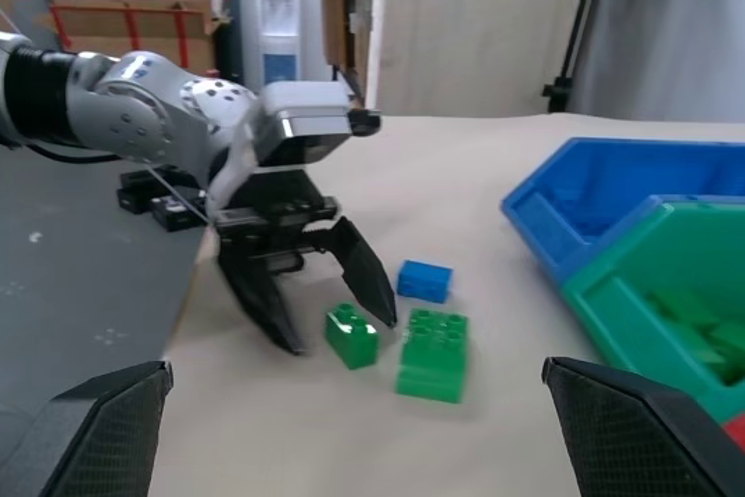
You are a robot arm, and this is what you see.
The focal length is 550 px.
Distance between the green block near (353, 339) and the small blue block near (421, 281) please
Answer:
7.6 cm or so.
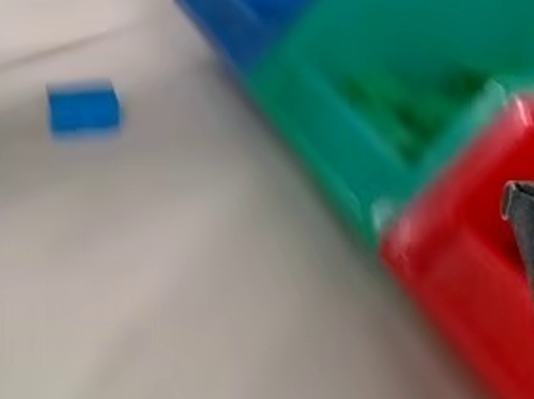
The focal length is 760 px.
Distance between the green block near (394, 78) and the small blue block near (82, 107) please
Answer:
14.3 cm or so.
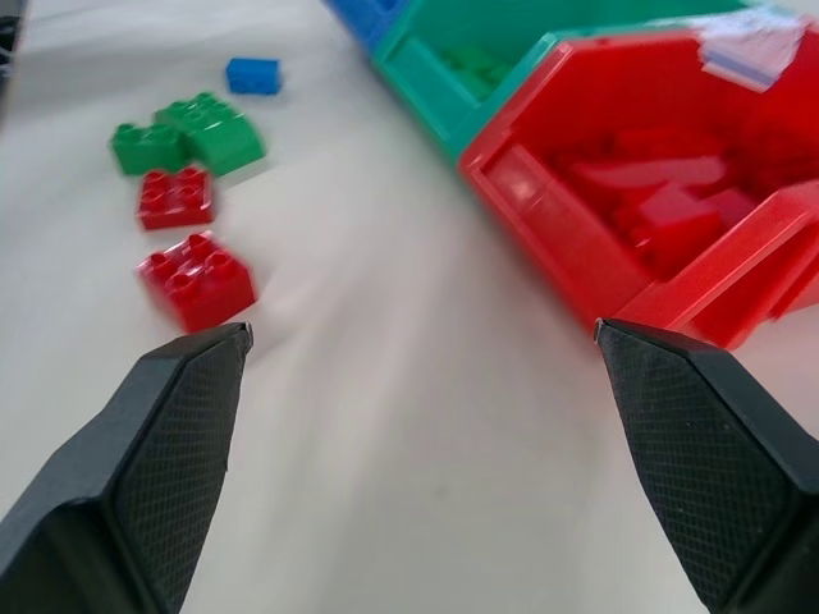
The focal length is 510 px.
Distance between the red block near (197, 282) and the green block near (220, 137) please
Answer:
11.2 cm or so.
